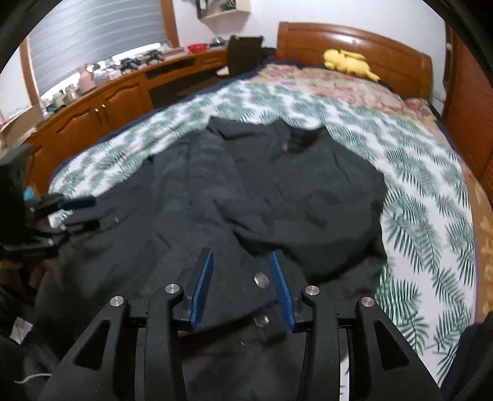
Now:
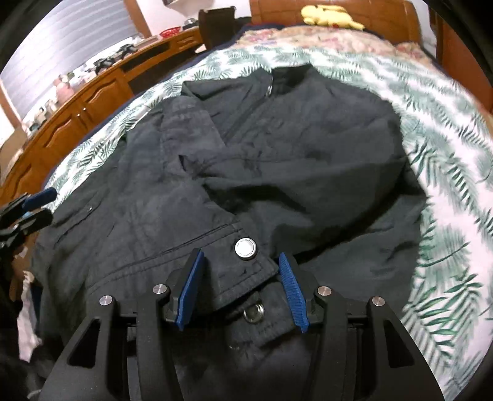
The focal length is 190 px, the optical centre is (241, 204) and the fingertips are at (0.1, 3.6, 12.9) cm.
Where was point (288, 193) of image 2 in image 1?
[289, 246]
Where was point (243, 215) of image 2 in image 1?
[260, 258]
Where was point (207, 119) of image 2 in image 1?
[231, 166]
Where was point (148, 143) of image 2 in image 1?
[178, 175]
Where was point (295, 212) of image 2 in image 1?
[292, 261]
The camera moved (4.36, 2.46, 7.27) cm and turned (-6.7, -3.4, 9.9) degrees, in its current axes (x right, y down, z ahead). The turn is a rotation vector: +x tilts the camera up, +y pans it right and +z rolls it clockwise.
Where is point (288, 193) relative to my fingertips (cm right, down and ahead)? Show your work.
Match in image 1: (289, 246)
Lens distortion: too large to triangulate
Estimated depth ≈ 13.6 cm
Right of the camera = (x - centre x) * depth / focal length = (288 - 241) * 13.6 / 190 = 3.4 cm
Down from the camera = (y - centre y) * depth / focal length = (193 - 204) * 13.6 / 190 = -0.8 cm
Offset = (right, down, depth) - fingertips = (3.4, -0.8, 13.6) - (0.1, 3.6, 12.9) = (3.3, -4.4, 0.7) cm
If I closed now, would that point be between the fingertips? no
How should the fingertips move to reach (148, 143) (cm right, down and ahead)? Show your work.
Match in image 1: (178, 175)
Lens distortion: too large to triangulate
Estimated depth ≈ 28.2 cm
Right of the camera ≈ -15.7 cm
Down from the camera ≈ -10.3 cm
Offset = (right, down, depth) - fingertips = (-15.7, -10.3, 28.2) - (0.1, 3.6, 12.9) = (-15.8, -13.9, 15.3) cm
If I closed now, would that point be between the fingertips? no
